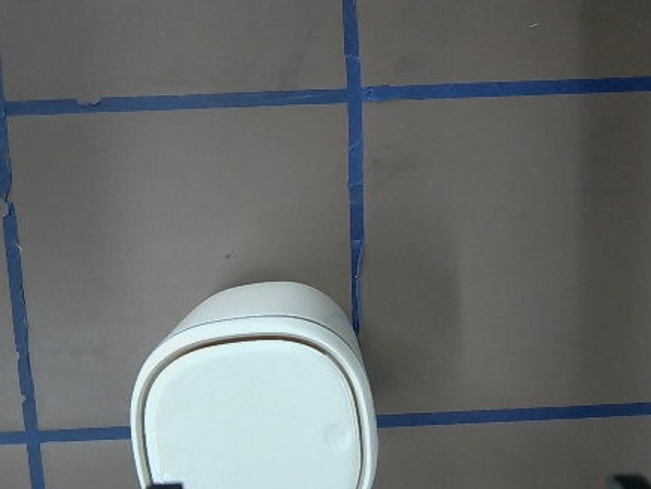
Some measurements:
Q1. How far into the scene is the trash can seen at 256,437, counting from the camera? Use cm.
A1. The trash can seen at 256,437 sits about 36.2 cm away.

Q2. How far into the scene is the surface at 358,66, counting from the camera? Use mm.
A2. 464 mm.

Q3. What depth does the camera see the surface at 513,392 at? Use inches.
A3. The camera is 19.8 in from the surface at 513,392.

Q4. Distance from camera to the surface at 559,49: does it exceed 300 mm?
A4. Yes.

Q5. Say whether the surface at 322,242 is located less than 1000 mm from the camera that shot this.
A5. Yes.

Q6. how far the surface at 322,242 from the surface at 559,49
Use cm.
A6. ~20.8 cm

